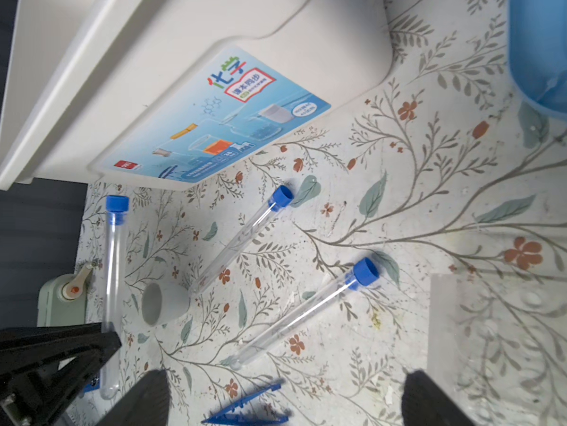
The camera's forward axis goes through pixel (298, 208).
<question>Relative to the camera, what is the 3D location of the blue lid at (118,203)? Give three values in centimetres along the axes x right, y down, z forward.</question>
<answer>(-12.4, -0.2, 23.7)</answer>
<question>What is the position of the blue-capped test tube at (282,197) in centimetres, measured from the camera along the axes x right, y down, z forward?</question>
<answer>(-0.3, -0.7, 26.5)</answer>
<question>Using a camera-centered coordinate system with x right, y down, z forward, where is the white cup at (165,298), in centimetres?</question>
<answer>(-12.2, 8.7, 32.2)</answer>
